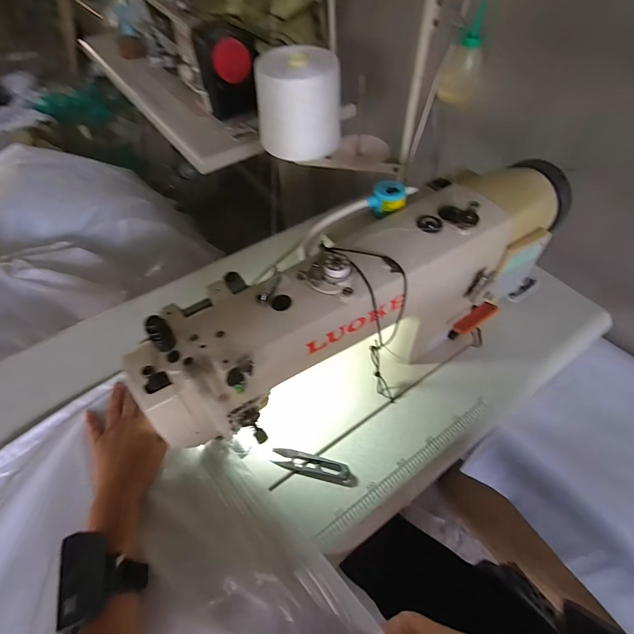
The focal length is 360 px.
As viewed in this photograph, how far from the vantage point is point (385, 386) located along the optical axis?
52.5 centimetres

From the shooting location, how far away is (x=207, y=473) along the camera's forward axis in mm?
451

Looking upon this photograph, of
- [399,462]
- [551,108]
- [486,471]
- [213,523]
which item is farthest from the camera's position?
[486,471]

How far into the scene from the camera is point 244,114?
109.1 centimetres

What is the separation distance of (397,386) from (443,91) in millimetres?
523

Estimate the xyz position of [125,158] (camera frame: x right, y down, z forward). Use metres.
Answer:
(-1.298, -1.073, 2.427)

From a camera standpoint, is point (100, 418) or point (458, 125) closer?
point (100, 418)

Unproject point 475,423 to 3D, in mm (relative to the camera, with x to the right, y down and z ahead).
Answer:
(220, 148, 498)

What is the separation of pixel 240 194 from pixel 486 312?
1870 millimetres

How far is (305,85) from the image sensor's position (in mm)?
655

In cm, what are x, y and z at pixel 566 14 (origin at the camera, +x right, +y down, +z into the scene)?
(47.8, -57.9, 68.7)

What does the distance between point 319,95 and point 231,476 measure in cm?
66.9

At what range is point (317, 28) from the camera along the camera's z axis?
1002 mm

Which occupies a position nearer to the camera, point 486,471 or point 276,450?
point 276,450

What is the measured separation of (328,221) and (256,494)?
352 mm

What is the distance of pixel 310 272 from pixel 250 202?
6.292 ft

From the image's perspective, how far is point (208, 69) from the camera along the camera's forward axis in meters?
0.993

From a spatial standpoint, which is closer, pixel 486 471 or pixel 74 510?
pixel 74 510

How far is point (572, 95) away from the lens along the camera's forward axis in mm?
697

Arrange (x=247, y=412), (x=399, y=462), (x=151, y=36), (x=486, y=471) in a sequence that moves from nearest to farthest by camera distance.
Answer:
(x=247, y=412), (x=399, y=462), (x=486, y=471), (x=151, y=36)

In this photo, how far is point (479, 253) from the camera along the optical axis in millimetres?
435

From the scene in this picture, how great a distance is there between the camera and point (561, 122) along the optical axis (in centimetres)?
71.3

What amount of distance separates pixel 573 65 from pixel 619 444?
2.411 ft
